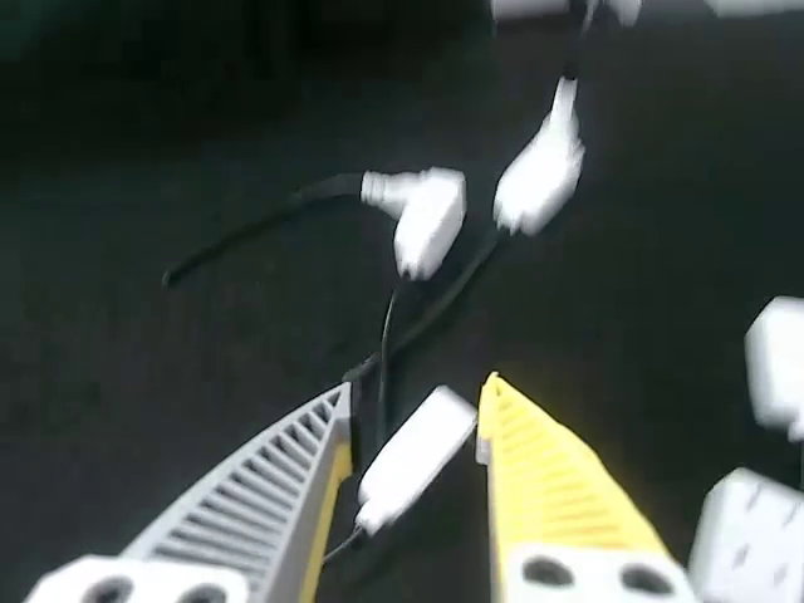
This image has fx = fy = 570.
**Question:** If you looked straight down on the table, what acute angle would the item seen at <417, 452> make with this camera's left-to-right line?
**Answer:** 49 deg

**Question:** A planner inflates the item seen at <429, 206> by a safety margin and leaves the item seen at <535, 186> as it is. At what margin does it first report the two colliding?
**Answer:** 1.6 cm

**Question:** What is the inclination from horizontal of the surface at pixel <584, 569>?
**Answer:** 30 deg

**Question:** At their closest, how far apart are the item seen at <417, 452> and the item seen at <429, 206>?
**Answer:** 7.0 cm

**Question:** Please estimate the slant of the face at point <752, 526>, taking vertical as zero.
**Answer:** 89 deg

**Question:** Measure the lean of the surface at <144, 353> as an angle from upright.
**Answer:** 90 deg

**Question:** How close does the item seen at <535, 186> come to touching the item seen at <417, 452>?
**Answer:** 10.8 cm

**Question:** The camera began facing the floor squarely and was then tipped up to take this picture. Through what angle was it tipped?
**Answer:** 34 deg

